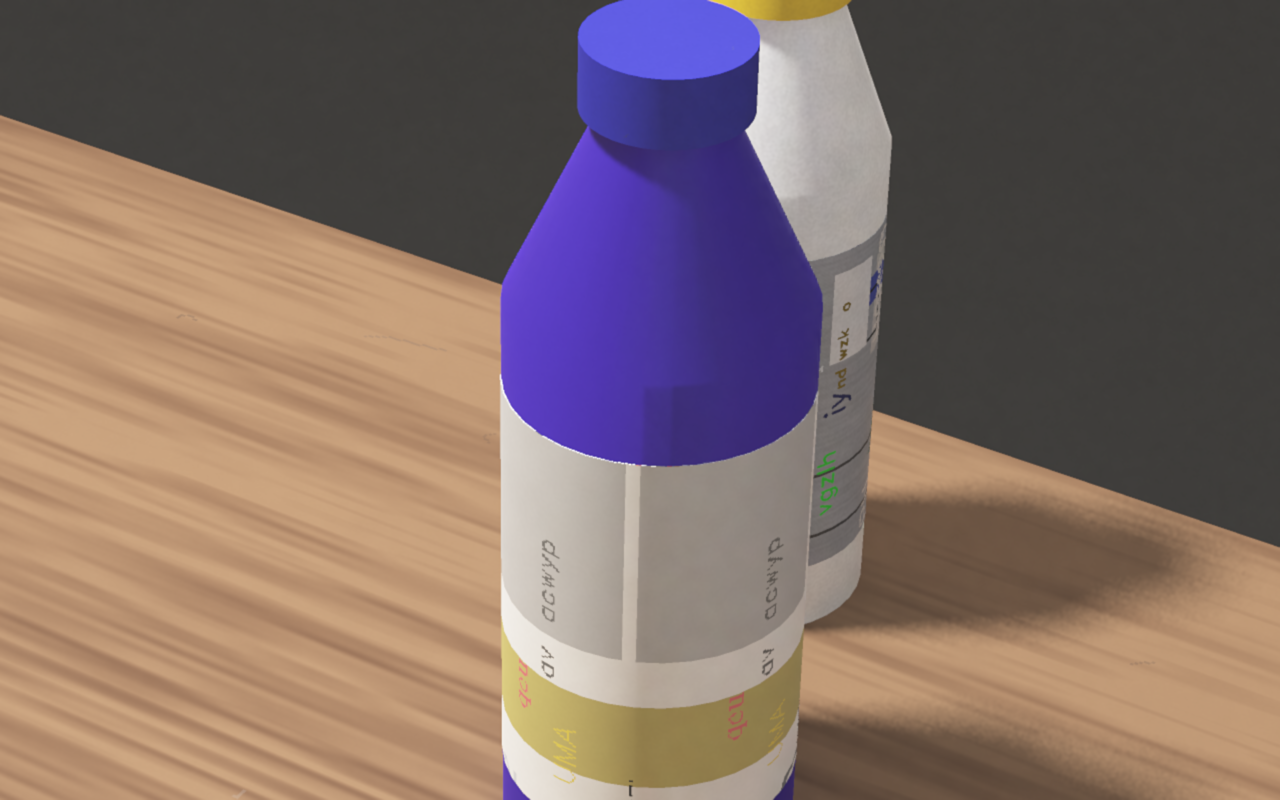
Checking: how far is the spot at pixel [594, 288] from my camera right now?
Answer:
0.532 m
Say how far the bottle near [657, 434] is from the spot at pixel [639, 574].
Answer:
0.029 m
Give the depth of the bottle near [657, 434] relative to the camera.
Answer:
0.537 m
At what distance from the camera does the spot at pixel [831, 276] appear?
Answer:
0.620 m
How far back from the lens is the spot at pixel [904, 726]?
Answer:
0.639 m
